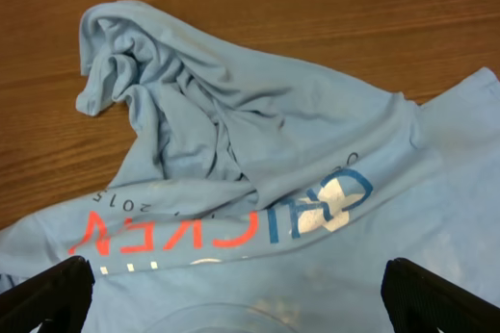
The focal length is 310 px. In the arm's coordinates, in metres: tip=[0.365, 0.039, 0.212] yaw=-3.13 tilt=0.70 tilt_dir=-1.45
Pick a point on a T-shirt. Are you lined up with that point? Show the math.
T-shirt: at (296, 179)
Where the gripper would land if lowered straight down: (257, 254)
Gap right in the image ~ 0.040 m
Gap up in the image ~ 0.075 m
Image right, in the arm's axes = (cos(yaw), sin(yaw)) = (cos(-3.13), sin(-3.13)) = (-1.000, -0.012)
Image up, in the arm's axes = (-sin(yaw), cos(yaw)) = (0.012, -1.000)
Move = gap right * image right + gap up * image up = 0.040 * (-1.000, -0.012) + 0.075 * (0.012, -1.000) = (-0.039, -0.075) m
Goal = tip + move = (0.365, 0.039) + (-0.039, -0.075) = (0.326, -0.036) m
Length of the move = sqrt((-0.039)**2 + (-0.075)**2) = 0.085 m
Lined up (within 0.02 m)? 0.085 >= 0.02, so no
